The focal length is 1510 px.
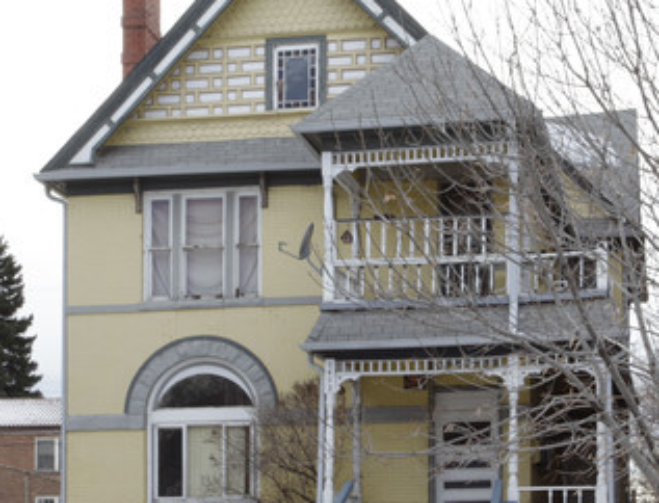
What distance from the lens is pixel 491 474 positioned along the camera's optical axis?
22252mm

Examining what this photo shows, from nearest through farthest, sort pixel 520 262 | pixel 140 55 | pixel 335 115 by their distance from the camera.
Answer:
pixel 520 262 < pixel 335 115 < pixel 140 55

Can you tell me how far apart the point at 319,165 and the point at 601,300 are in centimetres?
894

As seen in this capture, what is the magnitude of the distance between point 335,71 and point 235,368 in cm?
492

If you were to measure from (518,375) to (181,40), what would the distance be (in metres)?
8.33

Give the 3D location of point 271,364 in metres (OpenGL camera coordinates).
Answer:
(-0.89, -1.74, -23.14)

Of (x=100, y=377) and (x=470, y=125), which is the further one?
(x=100, y=377)

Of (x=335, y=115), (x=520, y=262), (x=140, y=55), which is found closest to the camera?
(x=520, y=262)

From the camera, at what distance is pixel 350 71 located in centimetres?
2373

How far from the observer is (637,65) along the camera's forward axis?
37.5 ft

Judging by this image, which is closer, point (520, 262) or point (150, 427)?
point (520, 262)

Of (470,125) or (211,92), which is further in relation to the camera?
(211,92)

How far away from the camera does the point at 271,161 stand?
2341 cm

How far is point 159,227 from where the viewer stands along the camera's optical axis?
24.2 meters

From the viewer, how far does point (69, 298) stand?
24.2 m

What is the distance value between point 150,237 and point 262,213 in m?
1.92

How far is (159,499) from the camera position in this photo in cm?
2332

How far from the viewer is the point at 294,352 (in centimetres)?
2307

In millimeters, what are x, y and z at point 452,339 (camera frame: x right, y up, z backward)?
(1568, -1130, -19202)

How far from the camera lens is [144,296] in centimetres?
2392

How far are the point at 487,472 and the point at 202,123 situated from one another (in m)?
7.14

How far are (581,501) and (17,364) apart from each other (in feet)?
135

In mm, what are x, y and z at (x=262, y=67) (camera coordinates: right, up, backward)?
(-1058, 2931, -24139)
